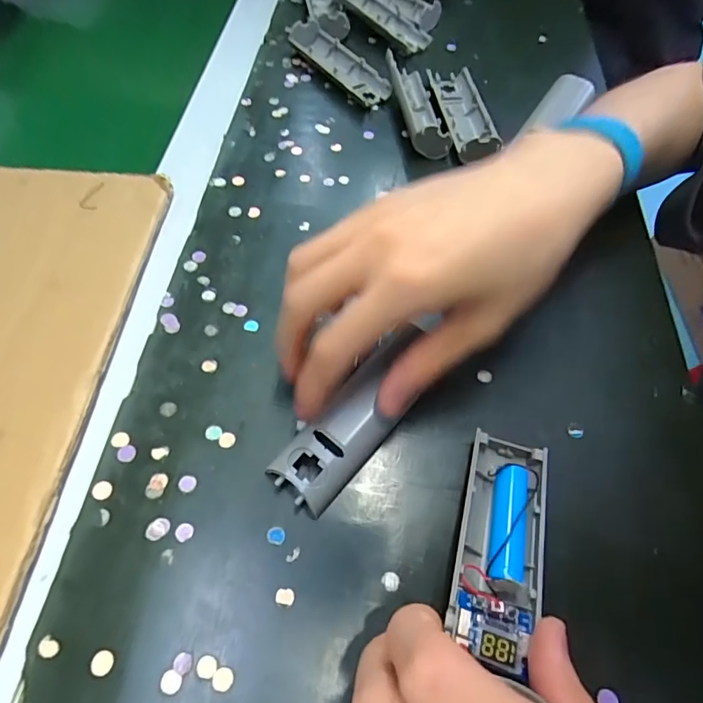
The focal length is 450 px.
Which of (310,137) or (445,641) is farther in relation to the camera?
(310,137)

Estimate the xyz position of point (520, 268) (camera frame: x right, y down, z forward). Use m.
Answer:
(0.068, -0.034, 0.183)

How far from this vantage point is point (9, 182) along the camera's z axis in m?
0.299

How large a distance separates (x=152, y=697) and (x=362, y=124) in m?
0.374

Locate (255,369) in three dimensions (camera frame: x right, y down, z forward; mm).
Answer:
(-52, 10, 246)

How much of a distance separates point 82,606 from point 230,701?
73mm

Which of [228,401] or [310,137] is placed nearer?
[228,401]

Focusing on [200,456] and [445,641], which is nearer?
[445,641]

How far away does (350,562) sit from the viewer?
20.4cm

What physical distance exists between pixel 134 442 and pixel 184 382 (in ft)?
0.125

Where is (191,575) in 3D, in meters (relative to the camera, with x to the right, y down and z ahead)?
(-0.069, 0.097, 0.197)

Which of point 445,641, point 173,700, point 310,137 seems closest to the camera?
point 445,641

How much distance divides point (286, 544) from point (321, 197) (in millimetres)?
223

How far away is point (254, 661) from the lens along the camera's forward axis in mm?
183

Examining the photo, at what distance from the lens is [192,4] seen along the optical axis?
83.2 centimetres

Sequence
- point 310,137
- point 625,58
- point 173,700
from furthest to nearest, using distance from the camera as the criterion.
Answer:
point 625,58
point 310,137
point 173,700

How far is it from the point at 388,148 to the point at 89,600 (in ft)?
1.071

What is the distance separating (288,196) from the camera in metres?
0.312

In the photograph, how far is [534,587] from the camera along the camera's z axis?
0.588ft

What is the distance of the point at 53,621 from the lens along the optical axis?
0.612ft

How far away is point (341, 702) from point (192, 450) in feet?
0.412

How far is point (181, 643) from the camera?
185 millimetres

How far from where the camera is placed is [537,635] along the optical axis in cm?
16.4
